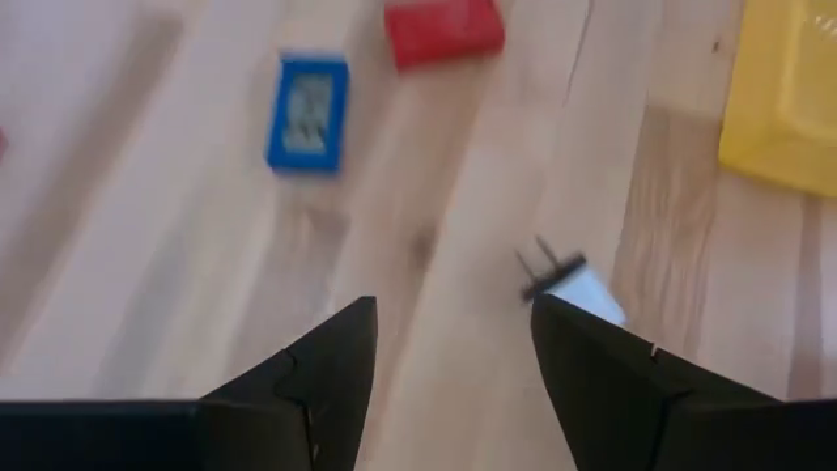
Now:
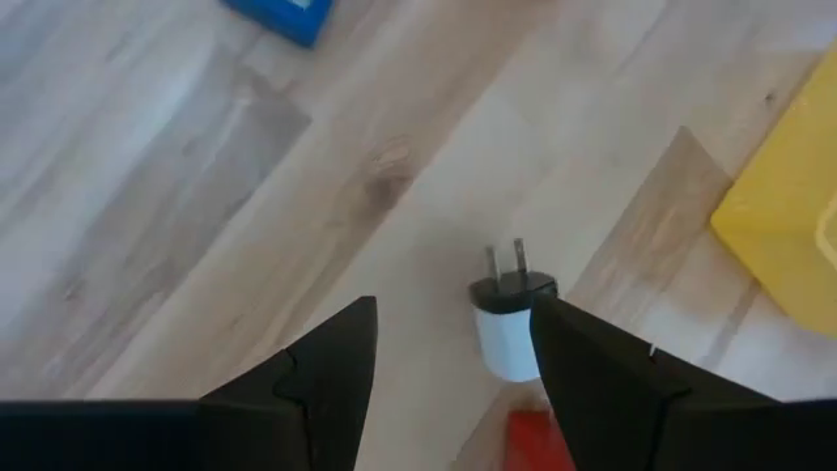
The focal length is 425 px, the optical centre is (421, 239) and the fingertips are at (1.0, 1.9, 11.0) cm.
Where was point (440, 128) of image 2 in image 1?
[446, 188]
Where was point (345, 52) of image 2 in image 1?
[360, 166]
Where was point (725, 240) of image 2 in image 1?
[742, 167]
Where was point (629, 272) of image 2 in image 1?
[664, 233]
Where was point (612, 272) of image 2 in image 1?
[648, 240]
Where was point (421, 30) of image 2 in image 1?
[406, 130]
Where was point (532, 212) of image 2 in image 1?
[546, 214]
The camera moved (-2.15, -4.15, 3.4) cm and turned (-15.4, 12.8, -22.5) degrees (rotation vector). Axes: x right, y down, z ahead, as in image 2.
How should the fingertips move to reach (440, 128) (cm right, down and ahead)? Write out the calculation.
In image 1: (446, 188)
Lens distortion: small
Corrected for the turn = (446, 188) rotated by (15.4, -12.8, 22.5) degrees = (393, 63)
Disparity in y = 63 - 128 = -65 px
Pixels from centre = 63 - 239 = -176 px
Depth = (focal length * move down - pixels from centre * move ahead) / disparity = (425 * (-4.15) - (-176) * 3.4) / (-65) = (-1763.75 - (-598.4)) / (-65) = -1165.35 / (-65) = 17.9 cm
Right of the camera = (x - centre x) * depth / focal length = (440 - 421) * 17.9 / 425 = 0.8 cm
Down from the camera = (y - centre y) * depth / focal length = (128 - 239) * 17.9 / 425 = -4.7 cm
Offset = (right, down, depth) - fingertips = (0.8, -4.7, 17.9) - (1.0, 1.9, 11.0) = (-0.2, -6.6, 6.9) cm
Between the fingers? no
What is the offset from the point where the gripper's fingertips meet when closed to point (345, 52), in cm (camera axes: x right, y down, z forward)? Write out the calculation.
In image 1: (360, 166)
Lens distortion: small
Corrected for the turn = (360, 166) rotated by (15.4, -12.8, 22.5) degrees = (312, -7)
Disparity in y = -7 - 52 = -59 px
Pixels from centre = -7 - 239 = -246 px
Depth = (focal length * move down - pixels from centre * move ahead) / disparity = (425 * (-4.15) - (-246) * 3.4) / (-59) = (-1763.75 - (-836.4)) / (-59) = -927.35 / (-59) = 15.7 cm
Right of the camera = (x - centre x) * depth / focal length = (345 - 421) * 15.7 / 425 = -2.8 cm
Down from the camera = (y - centre y) * depth / focal length = (52 - 239) * 15.7 / 425 = -6.9 cm
Offset = (right, down, depth) - fingertips = (-2.8, -6.9, 15.7) - (1.0, 1.9, 11.0) = (-3.8, -8.8, 4.7) cm
Between the fingers? no
